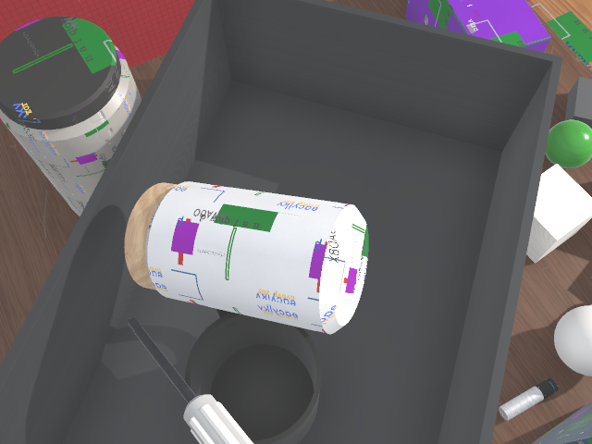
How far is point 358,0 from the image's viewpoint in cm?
59.5

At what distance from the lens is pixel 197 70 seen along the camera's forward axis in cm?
46.6

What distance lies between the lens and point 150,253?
0.343m

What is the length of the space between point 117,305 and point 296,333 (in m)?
0.149

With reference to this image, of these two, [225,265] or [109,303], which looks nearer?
[225,265]

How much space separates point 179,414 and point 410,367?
16.9cm

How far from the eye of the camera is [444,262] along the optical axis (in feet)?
1.559

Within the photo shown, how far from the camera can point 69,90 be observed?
0.365m

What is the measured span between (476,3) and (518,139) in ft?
0.406

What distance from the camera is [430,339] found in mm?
449

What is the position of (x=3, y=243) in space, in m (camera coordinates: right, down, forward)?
(-0.238, 0.018, 0.490)

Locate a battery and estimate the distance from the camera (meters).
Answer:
(528, 399), 0.423 meters

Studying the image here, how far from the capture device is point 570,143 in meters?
0.481

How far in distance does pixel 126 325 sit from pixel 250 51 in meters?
0.244

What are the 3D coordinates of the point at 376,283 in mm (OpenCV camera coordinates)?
(62, 48, 469)

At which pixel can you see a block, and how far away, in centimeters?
[557, 212], 44.5 centimeters

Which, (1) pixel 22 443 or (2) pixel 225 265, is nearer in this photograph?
(2) pixel 225 265

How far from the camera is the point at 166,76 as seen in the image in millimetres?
414
